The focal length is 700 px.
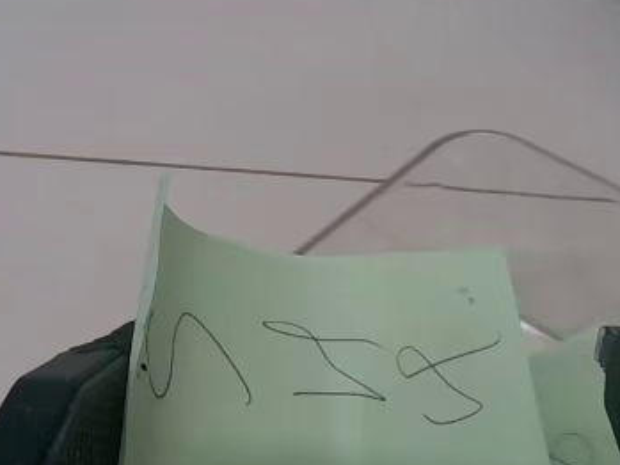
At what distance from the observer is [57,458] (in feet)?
0.213

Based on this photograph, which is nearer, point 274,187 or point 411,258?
point 411,258

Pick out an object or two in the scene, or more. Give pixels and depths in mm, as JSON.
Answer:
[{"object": "green note", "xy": [333, 412], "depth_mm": 98}]

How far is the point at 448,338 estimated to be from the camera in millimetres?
110

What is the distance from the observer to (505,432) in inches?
3.91

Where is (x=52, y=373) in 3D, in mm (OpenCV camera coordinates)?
(-28, 15, 75)

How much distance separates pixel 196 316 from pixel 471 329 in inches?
1.71

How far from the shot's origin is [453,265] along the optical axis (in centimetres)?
11.8

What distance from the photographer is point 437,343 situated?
0.109 metres

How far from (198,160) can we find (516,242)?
0.375 feet

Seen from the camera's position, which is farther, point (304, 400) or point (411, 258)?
point (411, 258)

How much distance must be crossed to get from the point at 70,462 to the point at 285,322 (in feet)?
0.149

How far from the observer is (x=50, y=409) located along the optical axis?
6.9cm

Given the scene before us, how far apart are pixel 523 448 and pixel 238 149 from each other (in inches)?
7.07

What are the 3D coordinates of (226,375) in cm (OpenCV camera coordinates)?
(-1.2, 2.0, 9.7)

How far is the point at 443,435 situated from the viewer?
3.89 inches

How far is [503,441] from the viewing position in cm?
9.8
